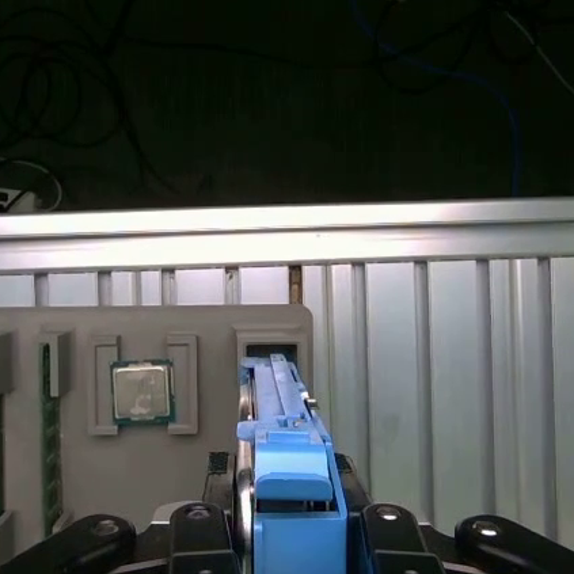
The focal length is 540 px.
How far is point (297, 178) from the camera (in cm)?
116.7
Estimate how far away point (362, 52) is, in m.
1.17
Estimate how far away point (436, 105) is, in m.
1.18
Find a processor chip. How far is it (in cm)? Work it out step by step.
Location: (141, 392)
Endpoints: (141, 363), (144, 424)
Size in the image = sqrt((144 - 141)^2 + (424 - 363)^2) = 61 px
True size: about 3.6 cm
Depth = focal length * true size / size in the image = 540 * 3.6 / 61 = 31.9 cm
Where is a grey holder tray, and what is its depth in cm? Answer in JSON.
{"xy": [209, 329], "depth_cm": 32.5}
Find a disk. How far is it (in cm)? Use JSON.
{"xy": [282, 479], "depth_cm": 12.1}
